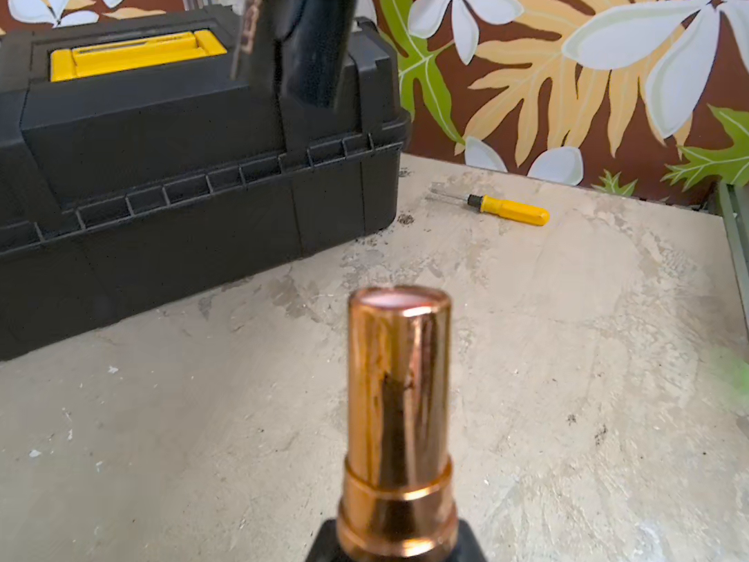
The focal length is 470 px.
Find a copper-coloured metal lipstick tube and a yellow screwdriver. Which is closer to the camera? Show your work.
Copper-coloured metal lipstick tube: at (396, 505), depth ~ 6.9 cm
Yellow screwdriver: at (516, 211), depth ~ 51.1 cm
Comparison: 6.9 < 51.1
Closer: copper-coloured metal lipstick tube
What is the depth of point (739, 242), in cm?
49.3
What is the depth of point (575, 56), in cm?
55.0
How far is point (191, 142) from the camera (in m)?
0.349
